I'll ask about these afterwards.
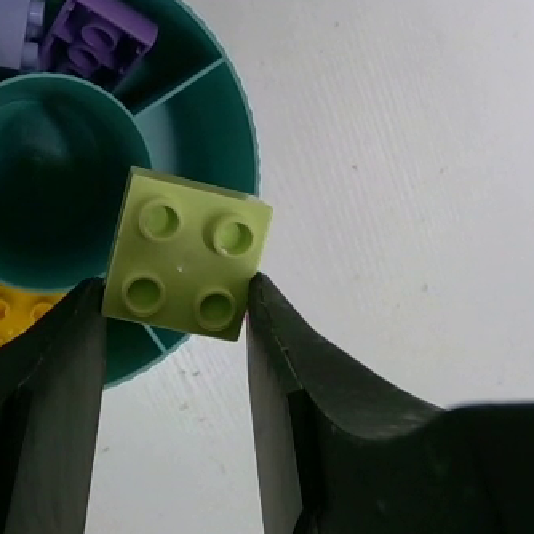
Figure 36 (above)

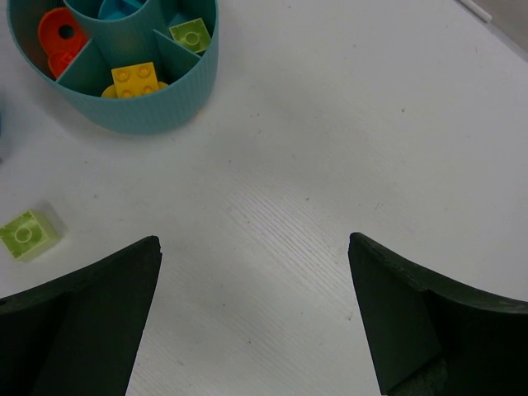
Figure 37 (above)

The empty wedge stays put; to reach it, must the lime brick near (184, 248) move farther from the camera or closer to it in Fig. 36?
farther
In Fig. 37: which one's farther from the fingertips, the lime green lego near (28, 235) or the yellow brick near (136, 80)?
lime green lego
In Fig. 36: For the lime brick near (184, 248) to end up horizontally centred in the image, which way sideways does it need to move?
right
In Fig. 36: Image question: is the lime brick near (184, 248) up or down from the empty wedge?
down
